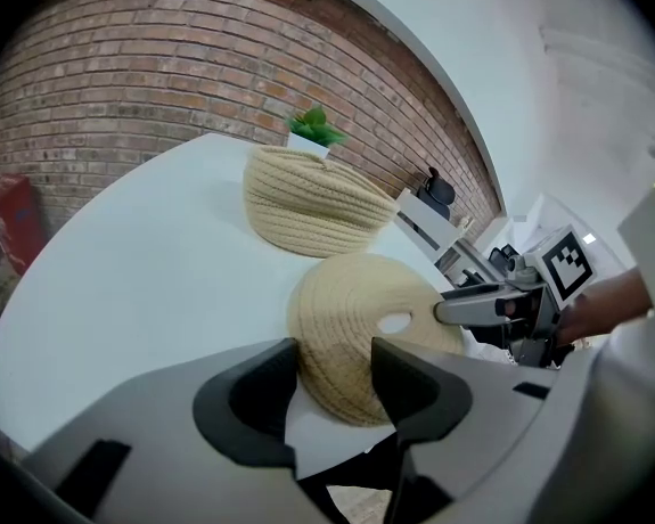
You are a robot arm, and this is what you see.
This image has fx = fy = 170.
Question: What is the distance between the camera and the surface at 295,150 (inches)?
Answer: Around 8.6 in.

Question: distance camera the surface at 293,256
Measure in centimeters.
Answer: Depth: 18.4 cm.

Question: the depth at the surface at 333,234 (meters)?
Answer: About 0.183 m.

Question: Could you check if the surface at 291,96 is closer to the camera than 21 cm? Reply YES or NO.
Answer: NO

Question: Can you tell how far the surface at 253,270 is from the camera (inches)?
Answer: The camera is 5.9 in from the surface at 253,270.

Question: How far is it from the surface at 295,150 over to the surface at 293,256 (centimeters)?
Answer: I'd say 15.8 cm.

